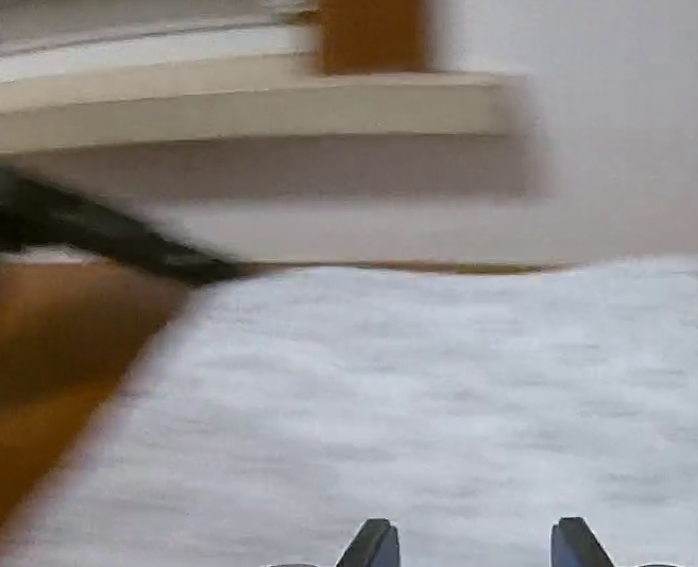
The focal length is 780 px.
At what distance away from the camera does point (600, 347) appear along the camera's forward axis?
37.4cm

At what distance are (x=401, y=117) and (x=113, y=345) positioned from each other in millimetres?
196

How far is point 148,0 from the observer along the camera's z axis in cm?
53.0

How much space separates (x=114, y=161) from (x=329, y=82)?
0.525ft

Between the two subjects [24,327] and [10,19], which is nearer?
[24,327]

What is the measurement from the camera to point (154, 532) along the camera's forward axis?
272 millimetres

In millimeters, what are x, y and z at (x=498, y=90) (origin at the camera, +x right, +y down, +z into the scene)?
(77, -102, 407)

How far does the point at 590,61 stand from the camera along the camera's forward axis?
0.426 m

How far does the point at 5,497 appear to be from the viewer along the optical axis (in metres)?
0.299

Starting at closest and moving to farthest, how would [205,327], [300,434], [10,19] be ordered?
[300,434] → [205,327] → [10,19]

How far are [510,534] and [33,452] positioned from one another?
208 millimetres

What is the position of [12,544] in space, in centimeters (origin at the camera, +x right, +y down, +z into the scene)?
(-12.9, 9.4, 27.0)

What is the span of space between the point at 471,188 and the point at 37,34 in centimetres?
34.9

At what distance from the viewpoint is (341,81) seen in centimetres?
43.7

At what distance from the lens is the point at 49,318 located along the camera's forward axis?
0.461m

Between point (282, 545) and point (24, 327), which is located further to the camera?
point (24, 327)

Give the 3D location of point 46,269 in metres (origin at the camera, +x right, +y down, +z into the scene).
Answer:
(-0.215, -0.012, 0.537)

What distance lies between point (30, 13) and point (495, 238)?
0.380 m

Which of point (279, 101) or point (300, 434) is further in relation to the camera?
point (279, 101)

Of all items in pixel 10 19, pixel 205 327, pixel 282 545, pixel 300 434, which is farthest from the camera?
pixel 10 19

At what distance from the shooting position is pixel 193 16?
0.537 meters

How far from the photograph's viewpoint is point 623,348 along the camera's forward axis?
0.369 metres

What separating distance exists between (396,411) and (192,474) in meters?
0.090
